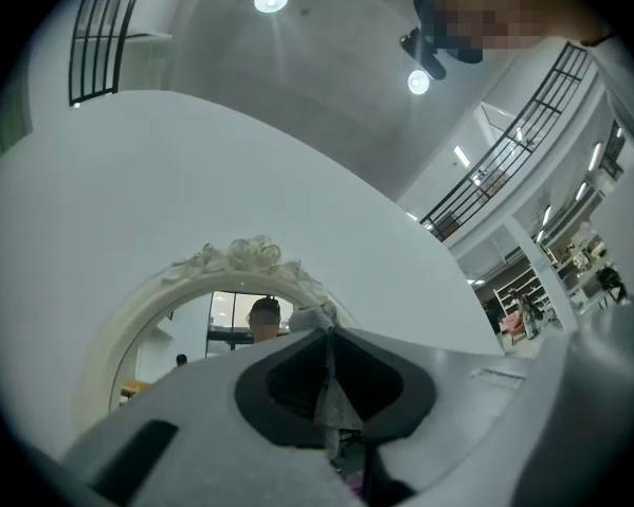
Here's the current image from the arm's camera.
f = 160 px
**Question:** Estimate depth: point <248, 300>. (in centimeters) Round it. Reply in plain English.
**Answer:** Point <248, 300> has a depth from the camera of 30 centimeters.

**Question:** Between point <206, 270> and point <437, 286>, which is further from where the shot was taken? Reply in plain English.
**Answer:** Checking point <437, 286> against point <206, 270>, the farther from the camera turns out to be point <437, 286>.

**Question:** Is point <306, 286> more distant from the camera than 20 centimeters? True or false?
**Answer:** True

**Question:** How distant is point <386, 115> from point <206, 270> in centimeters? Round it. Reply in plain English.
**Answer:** A straight line from point <206, 270> to point <386, 115> would be 480 centimeters long.

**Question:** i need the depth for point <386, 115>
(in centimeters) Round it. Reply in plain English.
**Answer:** Along the camera's viewing axis, point <386, 115> is 301 centimeters out.

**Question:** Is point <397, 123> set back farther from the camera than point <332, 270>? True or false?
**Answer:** True

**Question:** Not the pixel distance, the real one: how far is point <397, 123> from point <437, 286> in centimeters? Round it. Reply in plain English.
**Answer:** Taking depth into account, point <397, 123> and point <437, 286> are 449 centimeters apart.

